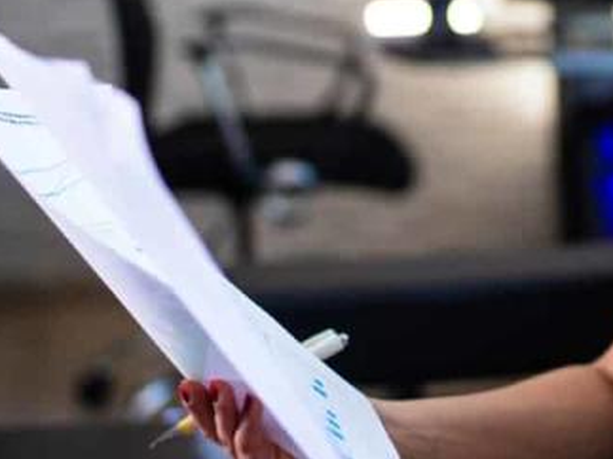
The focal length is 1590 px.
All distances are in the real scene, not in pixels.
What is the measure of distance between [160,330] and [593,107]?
2.57 metres

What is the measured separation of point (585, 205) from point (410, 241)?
0.93 meters

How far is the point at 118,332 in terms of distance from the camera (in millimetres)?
3847

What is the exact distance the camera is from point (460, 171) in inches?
167

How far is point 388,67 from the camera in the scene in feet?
13.6

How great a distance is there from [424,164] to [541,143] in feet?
1.07

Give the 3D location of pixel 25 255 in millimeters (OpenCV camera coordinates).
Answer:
(-720, 63, 4216)

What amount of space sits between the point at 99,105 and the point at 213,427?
1.31 ft

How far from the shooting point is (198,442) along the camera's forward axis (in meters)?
1.45

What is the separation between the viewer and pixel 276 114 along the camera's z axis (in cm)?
382

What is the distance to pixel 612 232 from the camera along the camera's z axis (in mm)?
3410

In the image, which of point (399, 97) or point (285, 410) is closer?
point (285, 410)

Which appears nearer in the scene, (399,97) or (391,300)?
(391,300)

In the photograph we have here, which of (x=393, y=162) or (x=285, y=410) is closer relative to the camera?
(x=285, y=410)

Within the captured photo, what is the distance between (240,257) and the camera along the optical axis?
10.7 feet

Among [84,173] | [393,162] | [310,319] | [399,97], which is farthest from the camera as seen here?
[399,97]

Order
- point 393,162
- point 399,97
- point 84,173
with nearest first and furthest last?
point 84,173
point 393,162
point 399,97

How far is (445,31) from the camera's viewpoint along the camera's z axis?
3.18 meters

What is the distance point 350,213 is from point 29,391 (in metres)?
1.17

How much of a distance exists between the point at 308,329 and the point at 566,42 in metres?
1.59

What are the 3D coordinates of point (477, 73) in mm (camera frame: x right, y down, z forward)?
(449, -412, 4157)

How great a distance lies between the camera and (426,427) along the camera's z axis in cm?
117

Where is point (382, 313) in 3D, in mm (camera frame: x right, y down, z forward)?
(77, 85, 1619)
